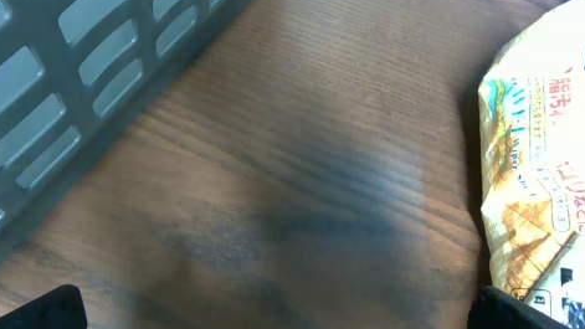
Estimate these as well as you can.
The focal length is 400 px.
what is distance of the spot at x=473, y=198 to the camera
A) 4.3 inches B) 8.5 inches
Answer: B) 8.5 inches
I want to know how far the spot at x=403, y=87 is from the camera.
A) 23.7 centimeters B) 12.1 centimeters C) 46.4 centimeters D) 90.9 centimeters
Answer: A) 23.7 centimeters
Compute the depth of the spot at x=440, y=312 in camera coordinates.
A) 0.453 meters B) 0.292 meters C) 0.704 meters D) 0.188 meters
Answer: D) 0.188 meters
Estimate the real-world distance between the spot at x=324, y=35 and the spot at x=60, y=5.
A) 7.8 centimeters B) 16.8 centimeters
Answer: B) 16.8 centimeters
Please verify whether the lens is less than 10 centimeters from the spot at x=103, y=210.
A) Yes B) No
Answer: B) No
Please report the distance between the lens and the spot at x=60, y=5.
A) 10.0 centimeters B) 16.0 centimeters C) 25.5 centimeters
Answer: A) 10.0 centimeters
